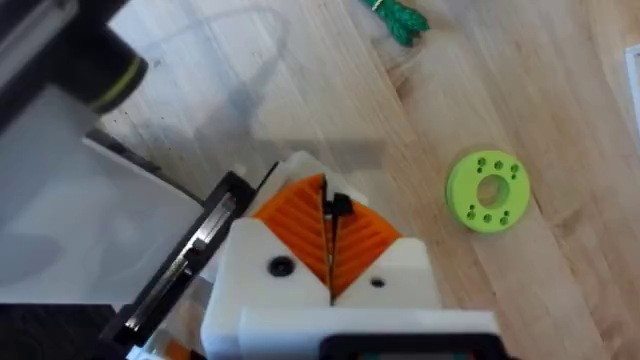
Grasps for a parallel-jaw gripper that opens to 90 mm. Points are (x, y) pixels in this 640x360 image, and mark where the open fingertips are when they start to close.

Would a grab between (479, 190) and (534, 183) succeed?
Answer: Yes

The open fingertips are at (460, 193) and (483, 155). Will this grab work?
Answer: No

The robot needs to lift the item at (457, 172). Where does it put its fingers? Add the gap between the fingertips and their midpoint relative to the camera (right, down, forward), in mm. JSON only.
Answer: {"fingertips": [[483, 189], [493, 141]], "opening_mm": 53, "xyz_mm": [179, -10, 400]}

